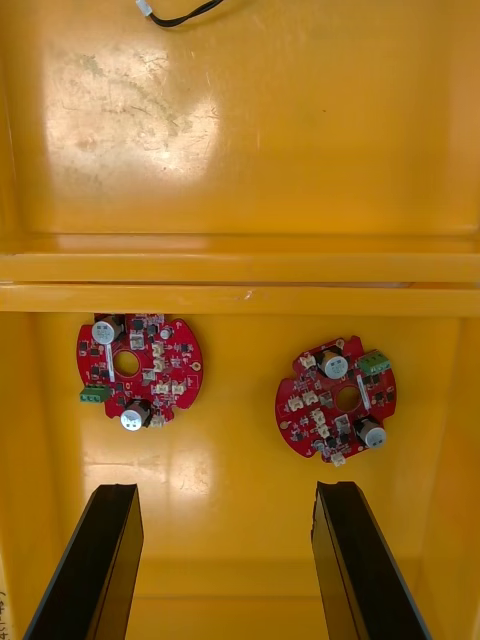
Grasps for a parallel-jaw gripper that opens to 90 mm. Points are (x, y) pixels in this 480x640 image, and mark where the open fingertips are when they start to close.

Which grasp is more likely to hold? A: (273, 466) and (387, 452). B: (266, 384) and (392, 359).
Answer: B

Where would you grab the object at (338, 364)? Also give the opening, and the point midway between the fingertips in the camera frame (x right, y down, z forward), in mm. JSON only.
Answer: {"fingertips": [[270, 423], [393, 407]], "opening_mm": 90, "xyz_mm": [74, 77, 286]}

